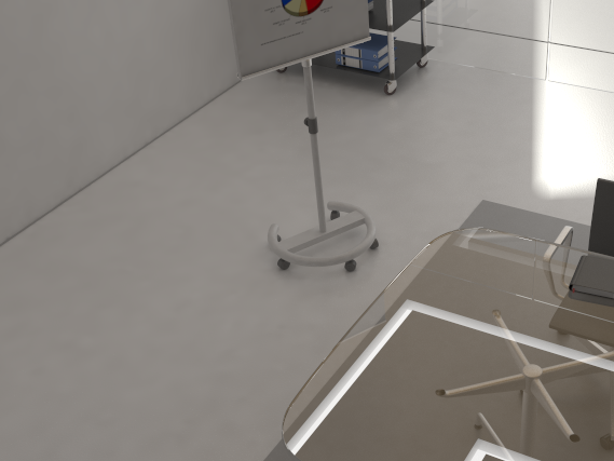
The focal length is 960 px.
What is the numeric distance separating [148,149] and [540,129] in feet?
7.75

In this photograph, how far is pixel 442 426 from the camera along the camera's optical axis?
2.77 meters

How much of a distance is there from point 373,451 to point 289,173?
9.73ft

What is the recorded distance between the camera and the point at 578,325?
10.1 feet

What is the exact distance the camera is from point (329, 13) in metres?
4.23

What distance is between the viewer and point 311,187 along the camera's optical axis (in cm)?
537

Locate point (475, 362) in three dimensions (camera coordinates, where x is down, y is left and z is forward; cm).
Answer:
(42, -53, 299)

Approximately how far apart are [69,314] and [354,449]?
7.39 feet

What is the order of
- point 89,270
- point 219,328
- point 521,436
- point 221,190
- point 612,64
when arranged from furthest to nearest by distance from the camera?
point 612,64
point 221,190
point 89,270
point 219,328
point 521,436

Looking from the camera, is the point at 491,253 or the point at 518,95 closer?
the point at 491,253

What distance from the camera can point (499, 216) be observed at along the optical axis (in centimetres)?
495

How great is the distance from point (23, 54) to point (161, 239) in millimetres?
1143

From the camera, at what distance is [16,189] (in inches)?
203

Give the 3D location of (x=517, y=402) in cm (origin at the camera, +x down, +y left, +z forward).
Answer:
(52, -63, 283)

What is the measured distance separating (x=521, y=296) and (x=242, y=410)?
1.33 m

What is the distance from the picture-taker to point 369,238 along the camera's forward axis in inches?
185

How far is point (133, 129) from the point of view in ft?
19.1

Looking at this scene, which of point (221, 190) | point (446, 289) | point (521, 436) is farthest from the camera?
point (221, 190)

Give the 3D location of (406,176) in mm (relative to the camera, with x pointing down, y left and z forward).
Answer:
(-303, -559, 5372)

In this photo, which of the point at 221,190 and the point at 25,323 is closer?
the point at 25,323

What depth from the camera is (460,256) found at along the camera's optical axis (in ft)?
11.4

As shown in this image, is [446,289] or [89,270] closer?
[446,289]

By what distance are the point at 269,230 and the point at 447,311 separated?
1.78m
